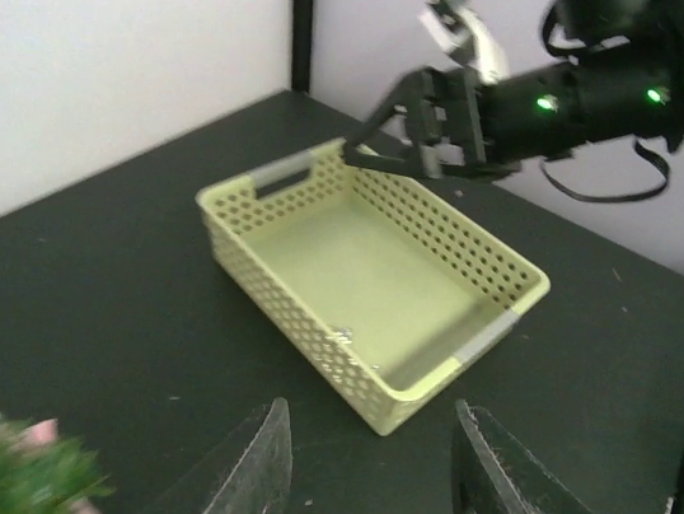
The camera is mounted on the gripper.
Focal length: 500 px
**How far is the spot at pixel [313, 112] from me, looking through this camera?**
Around 81.6cm.

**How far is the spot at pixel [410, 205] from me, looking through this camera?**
Around 56.9cm.

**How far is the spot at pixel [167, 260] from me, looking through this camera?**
Around 54.8cm.

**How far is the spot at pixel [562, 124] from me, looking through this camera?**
Around 29.8cm.

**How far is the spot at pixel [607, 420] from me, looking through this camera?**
Around 44.9cm.

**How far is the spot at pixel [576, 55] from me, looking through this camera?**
Around 29.7cm.

